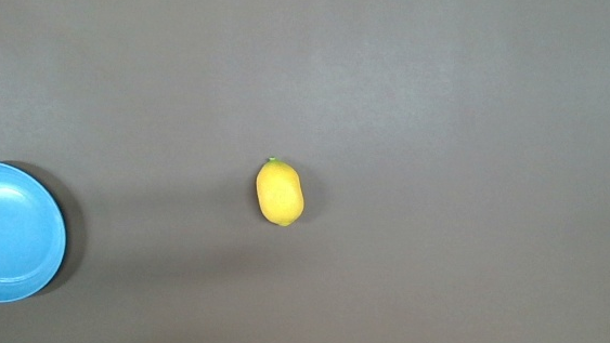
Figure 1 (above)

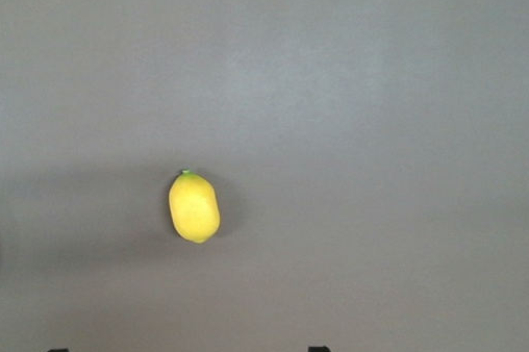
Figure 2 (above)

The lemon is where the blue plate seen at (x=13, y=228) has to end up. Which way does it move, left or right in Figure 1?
right

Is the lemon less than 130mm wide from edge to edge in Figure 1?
Yep

